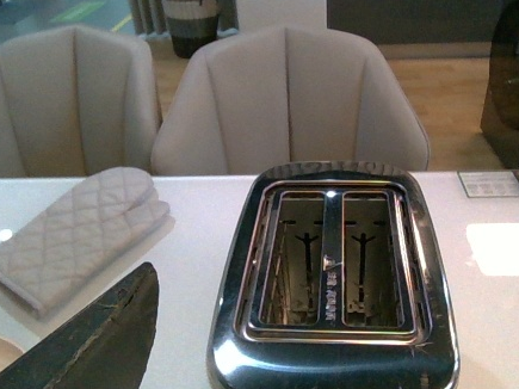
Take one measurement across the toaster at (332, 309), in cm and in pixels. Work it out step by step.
True size ~ 14.9 cm
Edge pixels: (215, 309), (451, 309)
Size in the image = 451 - 215 = 236 px
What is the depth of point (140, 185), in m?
0.710
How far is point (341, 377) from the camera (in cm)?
25.8
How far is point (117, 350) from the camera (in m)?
0.081
